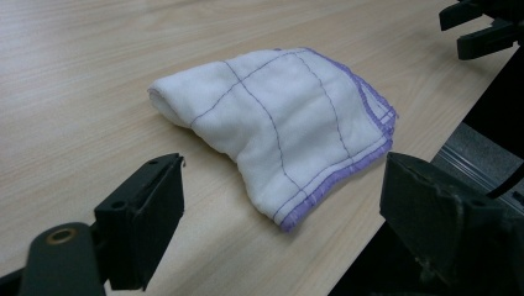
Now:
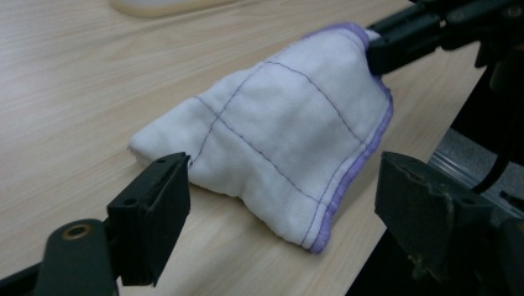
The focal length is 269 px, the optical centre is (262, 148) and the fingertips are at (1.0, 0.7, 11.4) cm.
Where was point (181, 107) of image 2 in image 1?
[208, 67]
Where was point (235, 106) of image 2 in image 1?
[259, 76]
